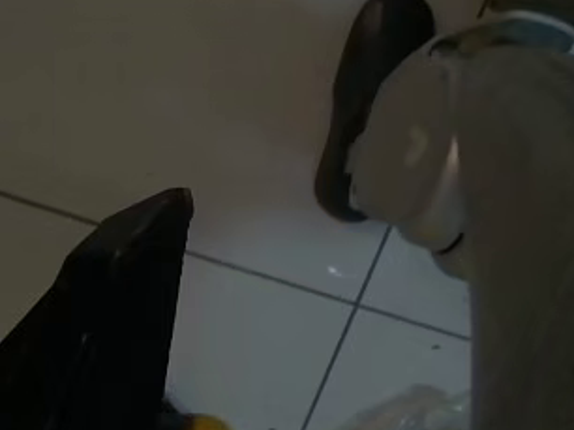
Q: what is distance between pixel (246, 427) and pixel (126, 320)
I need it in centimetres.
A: 60.7
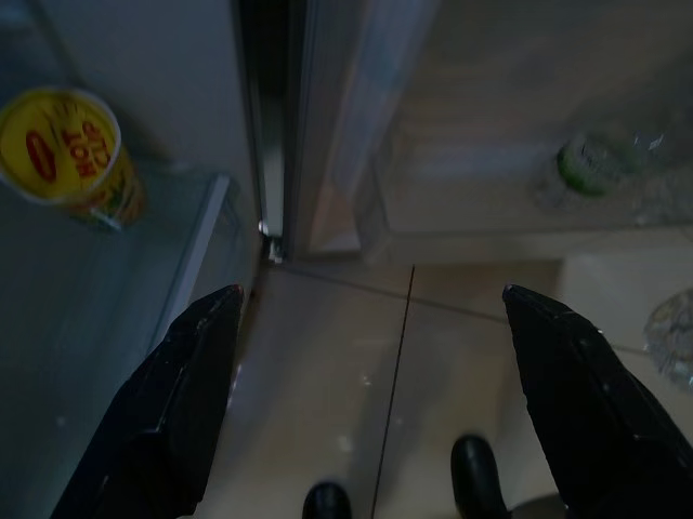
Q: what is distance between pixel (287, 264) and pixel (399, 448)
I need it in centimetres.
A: 33.1
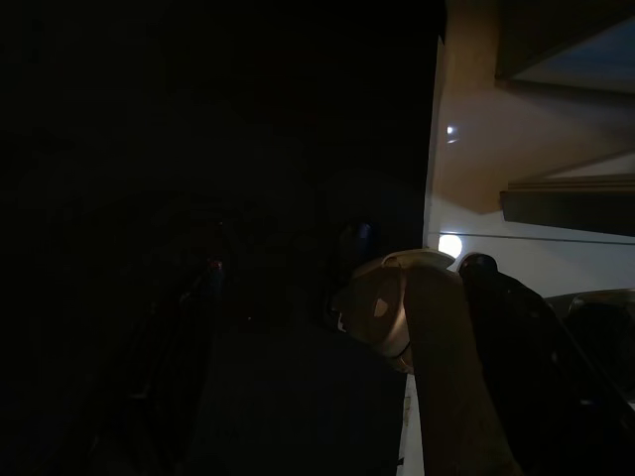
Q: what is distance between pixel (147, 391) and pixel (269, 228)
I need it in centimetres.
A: 57.5
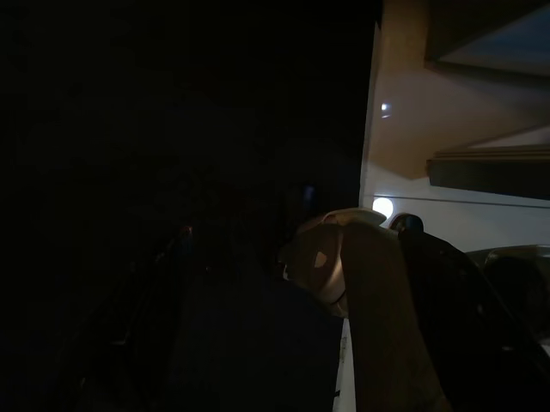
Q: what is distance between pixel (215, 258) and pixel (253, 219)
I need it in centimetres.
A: 10.2
